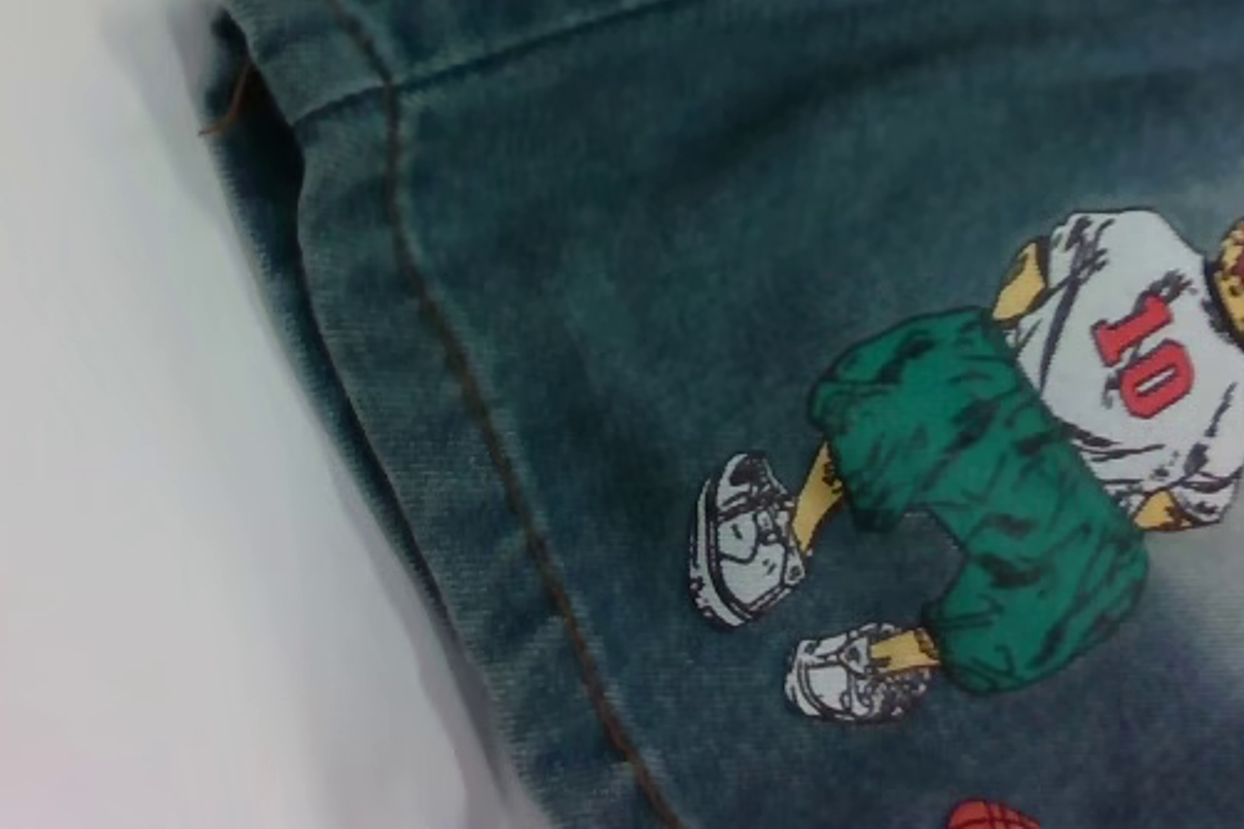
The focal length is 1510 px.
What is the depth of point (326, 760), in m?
0.190
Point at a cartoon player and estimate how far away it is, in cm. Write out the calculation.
Pixel: (1066, 420)
Edges: (901, 325), (1143, 584)
Size in the image = √((1143 − 901)² + (584 − 325)²) = 354 px
Actual size ≈ 5.6 cm
Distance = focal length × actual size ÷ size in the image = 1510 × 5.6 ÷ 354 = 23.9 cm
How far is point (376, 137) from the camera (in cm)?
20.5
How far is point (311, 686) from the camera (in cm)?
19.1
